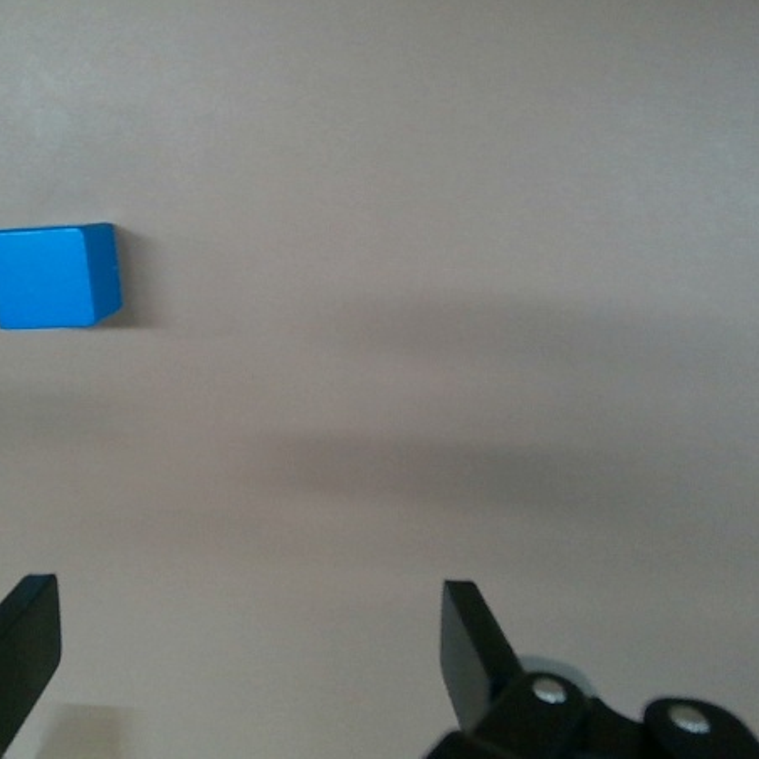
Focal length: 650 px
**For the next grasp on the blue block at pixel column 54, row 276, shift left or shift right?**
left

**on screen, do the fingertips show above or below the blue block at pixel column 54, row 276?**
below

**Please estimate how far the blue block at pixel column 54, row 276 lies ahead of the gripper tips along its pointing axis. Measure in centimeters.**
15.8

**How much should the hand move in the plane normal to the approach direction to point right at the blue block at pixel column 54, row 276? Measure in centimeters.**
left 10.5 and up 8.2

